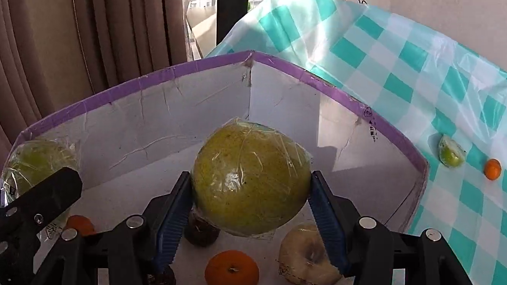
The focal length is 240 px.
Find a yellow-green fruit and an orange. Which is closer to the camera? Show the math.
Yellow-green fruit: at (252, 174), depth ≈ 9.8 cm
Orange: at (230, 274), depth ≈ 15.6 cm
Depths: 9.8 < 15.6
Closer to the camera: yellow-green fruit
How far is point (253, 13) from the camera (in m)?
0.306
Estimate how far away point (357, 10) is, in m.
0.430
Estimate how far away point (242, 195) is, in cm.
9.7
